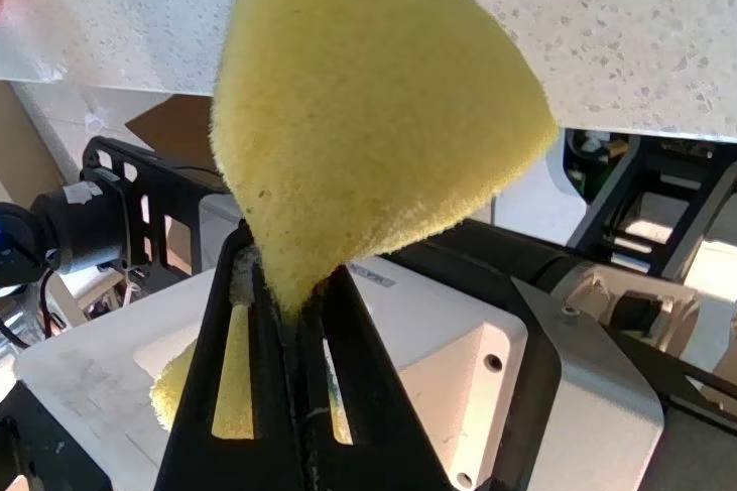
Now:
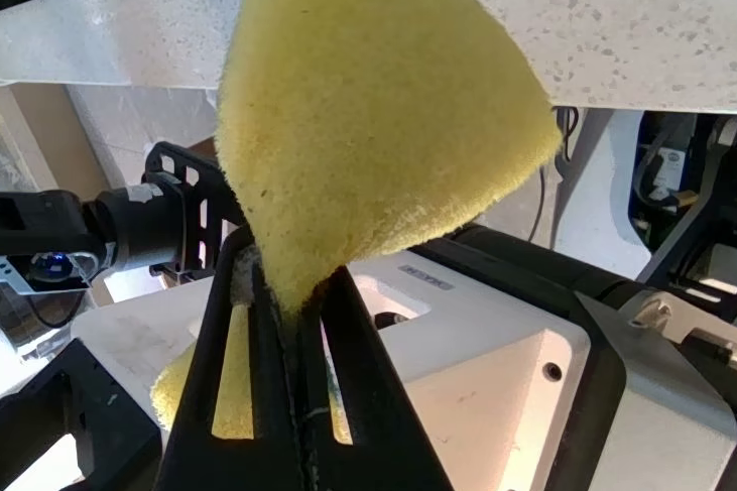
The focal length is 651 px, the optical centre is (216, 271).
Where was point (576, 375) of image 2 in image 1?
[515, 364]
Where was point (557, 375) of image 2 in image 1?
[497, 366]
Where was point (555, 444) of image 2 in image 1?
[499, 428]
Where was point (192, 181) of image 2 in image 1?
[130, 178]
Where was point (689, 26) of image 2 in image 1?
[600, 50]
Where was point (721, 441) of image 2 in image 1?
[649, 425]
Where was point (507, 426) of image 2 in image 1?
[454, 416]
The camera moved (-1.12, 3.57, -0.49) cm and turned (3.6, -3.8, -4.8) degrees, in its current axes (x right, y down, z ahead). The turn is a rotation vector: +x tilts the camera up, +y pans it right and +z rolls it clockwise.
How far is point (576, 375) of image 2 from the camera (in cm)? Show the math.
Match in image 1: (515, 364)
Lens distortion: small
Corrected for the turn = (515, 364) rotated by (-3.6, 3.8, 4.8) degrees = (562, 438)
Disparity in y = 438 - 375 = 63 px
Pixels from centre = 438 - 271 = 167 px
Depth = (focal length * move down - pixels from centre * move ahead) / disparity = (651 * 3.57 - 167 * (-0.49)) / 63 = (2324.07 - (-81.83)) / 63 = 2405.9 / 63 = 38.2 cm
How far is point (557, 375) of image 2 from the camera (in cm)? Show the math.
Match in image 1: (497, 366)
Lens distortion: small
Corrected for the turn = (497, 366) rotated by (-3.6, 3.8, 4.8) degrees = (543, 438)
Disparity in y = 438 - 375 = 63 px
Pixels from centre = 438 - 271 = 167 px
Depth = (focal length * move down - pixels from centre * move ahead) / disparity = (651 * 3.57 - 167 * (-0.49)) / 63 = (2324.07 - (-81.83)) / 63 = 2405.9 / 63 = 38.2 cm
